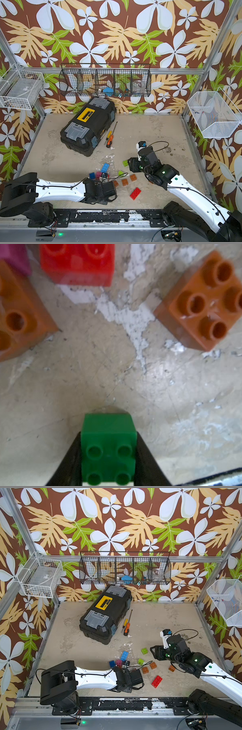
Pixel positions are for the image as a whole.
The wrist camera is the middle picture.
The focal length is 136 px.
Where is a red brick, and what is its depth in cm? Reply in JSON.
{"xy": [78, 262], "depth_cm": 5.8}
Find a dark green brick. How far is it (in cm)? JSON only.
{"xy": [108, 453], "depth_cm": 7.7}
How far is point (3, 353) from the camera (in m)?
0.062
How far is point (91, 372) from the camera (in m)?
0.088
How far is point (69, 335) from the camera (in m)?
0.083
